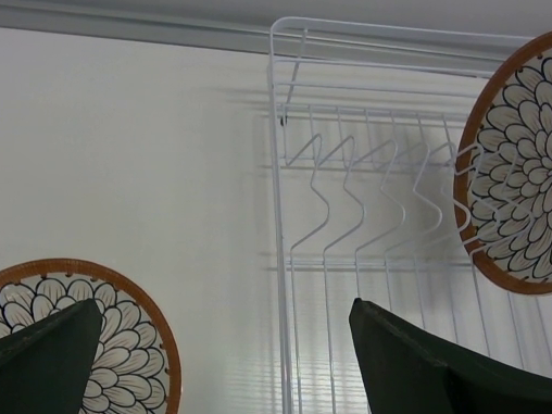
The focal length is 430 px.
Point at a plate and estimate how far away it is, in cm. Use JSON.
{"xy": [518, 185], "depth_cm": 37.7}
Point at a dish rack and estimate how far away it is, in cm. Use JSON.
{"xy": [366, 132], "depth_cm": 47.3}
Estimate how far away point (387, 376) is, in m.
0.11
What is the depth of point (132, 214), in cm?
41.1
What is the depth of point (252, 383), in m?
0.38
